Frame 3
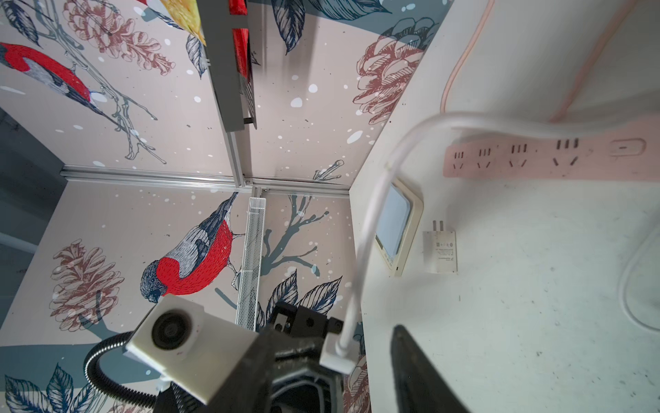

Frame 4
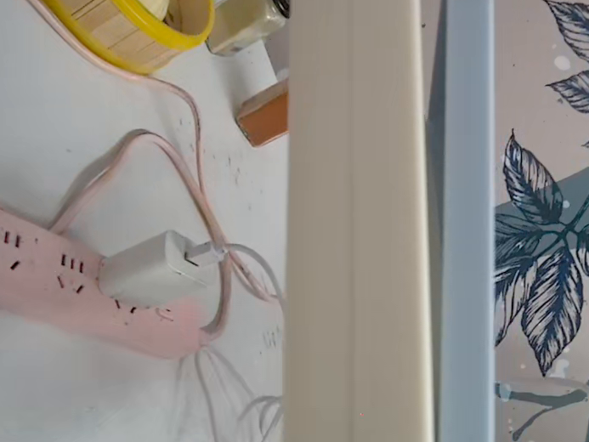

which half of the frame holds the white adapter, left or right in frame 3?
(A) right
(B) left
(A)
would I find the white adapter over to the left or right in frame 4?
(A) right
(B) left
(B)
